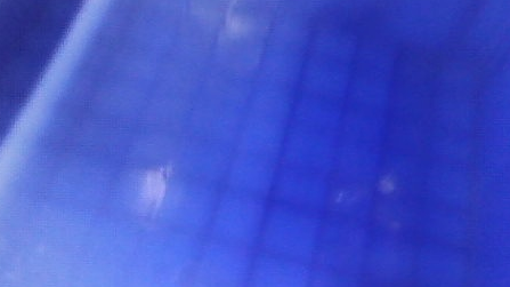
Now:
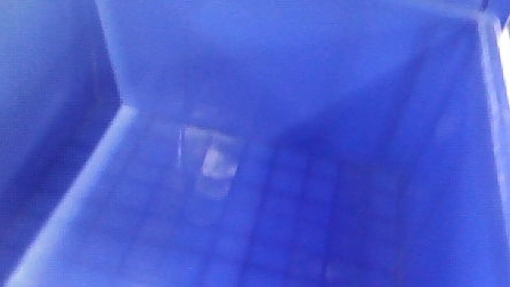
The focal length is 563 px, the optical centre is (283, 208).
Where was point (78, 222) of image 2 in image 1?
[46, 138]
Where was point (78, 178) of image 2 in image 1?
[46, 73]
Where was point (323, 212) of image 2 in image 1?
[373, 123]
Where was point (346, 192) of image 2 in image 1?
[404, 95]
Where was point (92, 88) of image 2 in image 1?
out of view
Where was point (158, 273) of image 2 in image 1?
[153, 213]
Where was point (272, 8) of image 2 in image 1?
out of view
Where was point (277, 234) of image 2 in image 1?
[312, 157]
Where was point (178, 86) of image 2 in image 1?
out of view
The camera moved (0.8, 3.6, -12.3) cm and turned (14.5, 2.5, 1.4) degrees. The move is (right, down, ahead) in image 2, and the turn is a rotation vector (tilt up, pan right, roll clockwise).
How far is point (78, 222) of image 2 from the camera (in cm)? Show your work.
Match in image 1: (46, 138)
Lens distortion: small
Without the rotation = (46, 138) rotated by (-14.5, -2.5, -1.4) degrees = (16, 288)
Parallax in y = 288 - 222 = 66 px
Pixels from centre = 288 - 208 = 80 px
Depth = (focal length * move down - pixels from centre * move ahead) / parallax = (563 * 3.6 - 80 * (-12.3)) / 66 = (2026.8 - (-984)) / 66 = 3010.8 / 66 = 45.6 cm
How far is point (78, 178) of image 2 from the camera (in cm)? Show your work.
Match in image 1: (46, 73)
Lens distortion: small
Without the rotation = (46, 73) rotated by (-14.5, -2.5, -1.4) degrees = (22, 223)
Parallax in x = 22 - 78 = -56 px
Pixels from centre = 22 - 283 = -261 px
Depth = (focal length * move right - pixels from centre * move ahead) / parallax = (563 * 0.8 - (-261) * (-12.3)) / (-56) = (450.4 - 3210.3) / (-56) = -2759.9 / (-56) = 49.3 cm
